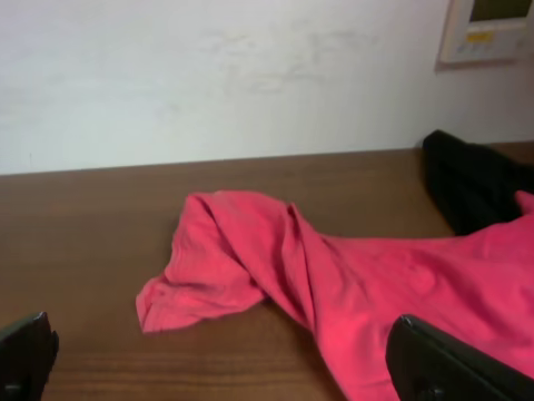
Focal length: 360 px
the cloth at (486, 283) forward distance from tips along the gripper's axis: 18.0 centimetres
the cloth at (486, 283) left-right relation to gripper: right
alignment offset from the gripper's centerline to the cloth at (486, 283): right 22.8 centimetres, down 12.2 centimetres
